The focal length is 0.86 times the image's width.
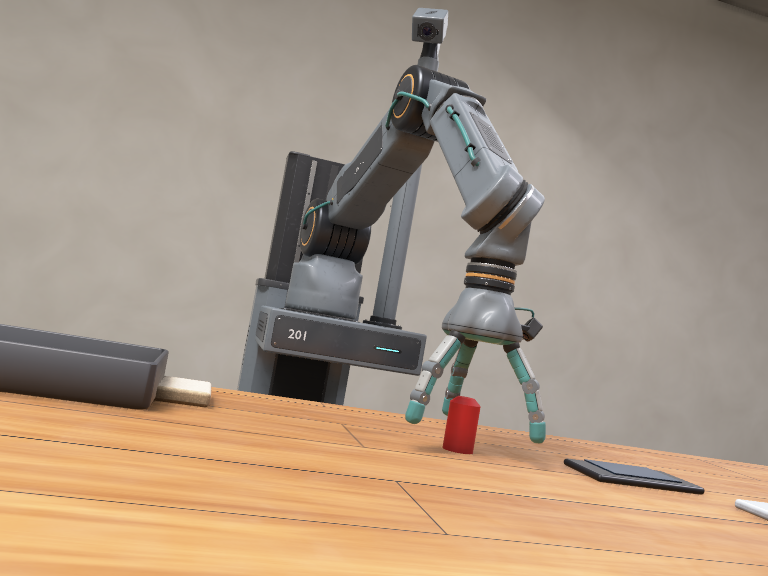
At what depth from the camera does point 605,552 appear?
464 millimetres

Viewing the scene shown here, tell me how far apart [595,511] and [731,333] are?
3.932 meters

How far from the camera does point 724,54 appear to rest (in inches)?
158.49

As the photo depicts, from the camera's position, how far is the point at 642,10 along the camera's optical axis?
153.15 inches

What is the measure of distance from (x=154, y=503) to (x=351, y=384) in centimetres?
306.9

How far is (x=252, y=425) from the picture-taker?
70.7cm

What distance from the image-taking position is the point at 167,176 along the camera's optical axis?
10.616 ft

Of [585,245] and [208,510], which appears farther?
[585,245]

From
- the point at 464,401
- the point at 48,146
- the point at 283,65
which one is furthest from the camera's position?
the point at 283,65

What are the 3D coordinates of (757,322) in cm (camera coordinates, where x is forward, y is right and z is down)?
(406.5, 228.3, 21.1)

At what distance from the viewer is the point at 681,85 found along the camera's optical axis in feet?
12.959

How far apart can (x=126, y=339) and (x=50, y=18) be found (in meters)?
1.546

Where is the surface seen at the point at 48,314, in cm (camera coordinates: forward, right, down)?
(310.1, -156.5, 12.4)

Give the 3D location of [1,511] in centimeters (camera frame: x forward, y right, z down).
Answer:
(34.6, -19.9, 11.6)

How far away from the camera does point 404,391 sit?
138.44 inches

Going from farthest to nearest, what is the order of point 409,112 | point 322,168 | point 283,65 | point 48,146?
1. point 283,65
2. point 48,146
3. point 322,168
4. point 409,112

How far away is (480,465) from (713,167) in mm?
3899

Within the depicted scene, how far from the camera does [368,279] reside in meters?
3.475

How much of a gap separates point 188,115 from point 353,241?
7.494 ft

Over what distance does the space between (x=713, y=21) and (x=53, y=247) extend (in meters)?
3.910

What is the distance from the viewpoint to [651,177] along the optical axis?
389.4 cm

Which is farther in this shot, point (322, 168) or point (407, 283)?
point (407, 283)

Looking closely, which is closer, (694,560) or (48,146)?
(694,560)
